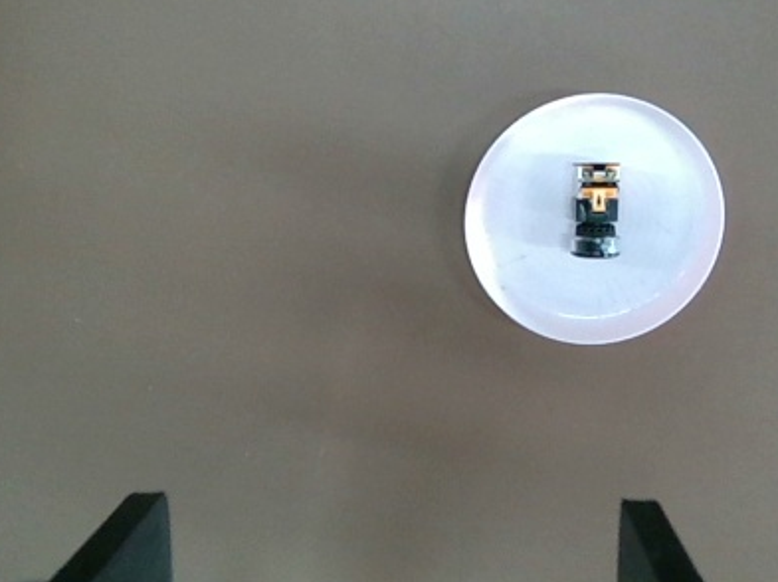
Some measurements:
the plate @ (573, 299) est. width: 7.3 in
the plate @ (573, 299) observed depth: 22.9 in
